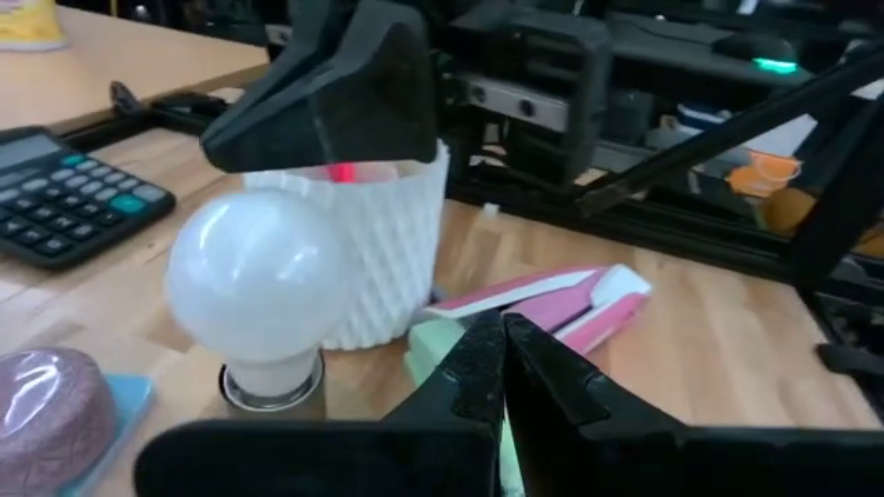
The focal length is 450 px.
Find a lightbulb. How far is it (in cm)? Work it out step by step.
Location: (258, 261)
Endpoints: (219, 350), (299, 201)
Size in the image = √((299 - 219)² + (350 - 201)²) = 169 px
True size ≈ 5.4 cm
Distance from the camera = focal length · true size / size in the image = 450 · 5.4 / 169 = 14.4 cm
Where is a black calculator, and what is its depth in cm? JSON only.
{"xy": [78, 205], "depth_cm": 34.7}
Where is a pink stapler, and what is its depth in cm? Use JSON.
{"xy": [582, 303], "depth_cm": 31.5}
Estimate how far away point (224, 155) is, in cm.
14.4
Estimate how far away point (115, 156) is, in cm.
45.7
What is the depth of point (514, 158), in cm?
17.0
